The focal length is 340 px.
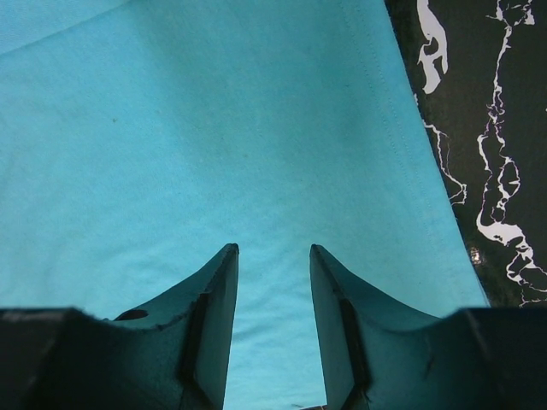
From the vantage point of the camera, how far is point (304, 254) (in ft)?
0.728

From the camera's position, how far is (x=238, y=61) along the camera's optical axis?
164 mm

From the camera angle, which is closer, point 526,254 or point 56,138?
point 56,138

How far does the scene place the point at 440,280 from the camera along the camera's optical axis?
22.8 cm

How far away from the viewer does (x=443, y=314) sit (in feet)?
0.804

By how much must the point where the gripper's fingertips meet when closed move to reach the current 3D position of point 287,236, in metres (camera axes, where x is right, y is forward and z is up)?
(0.009, 0.066, 0.002)

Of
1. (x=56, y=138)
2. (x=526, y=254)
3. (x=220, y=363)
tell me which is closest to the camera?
(x=220, y=363)

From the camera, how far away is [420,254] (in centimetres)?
21.8

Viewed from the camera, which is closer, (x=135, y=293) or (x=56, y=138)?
(x=56, y=138)

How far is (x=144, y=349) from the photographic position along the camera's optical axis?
0.158 feet

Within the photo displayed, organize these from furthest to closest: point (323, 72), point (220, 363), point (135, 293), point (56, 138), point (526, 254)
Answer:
point (135, 293), point (526, 254), point (56, 138), point (323, 72), point (220, 363)

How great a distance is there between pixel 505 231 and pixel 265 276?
15.6 cm

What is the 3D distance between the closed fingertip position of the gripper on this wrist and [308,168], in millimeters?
62

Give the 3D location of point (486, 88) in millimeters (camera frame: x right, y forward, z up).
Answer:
(104, 165, 60)

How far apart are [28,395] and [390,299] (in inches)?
3.04

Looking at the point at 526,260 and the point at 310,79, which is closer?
the point at 310,79

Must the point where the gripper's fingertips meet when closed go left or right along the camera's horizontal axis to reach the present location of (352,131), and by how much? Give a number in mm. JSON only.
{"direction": "right", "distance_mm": 42}

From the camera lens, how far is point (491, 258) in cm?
21.7

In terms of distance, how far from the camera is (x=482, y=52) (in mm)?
157

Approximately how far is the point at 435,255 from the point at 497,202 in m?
0.048

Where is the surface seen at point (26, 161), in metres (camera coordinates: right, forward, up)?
(-0.149, 0.197, 0.028)

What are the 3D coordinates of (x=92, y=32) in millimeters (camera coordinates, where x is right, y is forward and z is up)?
(-89, 160, 85)

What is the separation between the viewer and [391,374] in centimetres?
5.4

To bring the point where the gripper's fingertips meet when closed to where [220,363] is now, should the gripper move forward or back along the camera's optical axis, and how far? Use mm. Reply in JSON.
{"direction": "back", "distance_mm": 49}

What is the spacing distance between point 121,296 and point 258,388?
0.149 m

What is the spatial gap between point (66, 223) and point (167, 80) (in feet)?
0.400

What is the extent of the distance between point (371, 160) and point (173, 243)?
5.37 inches
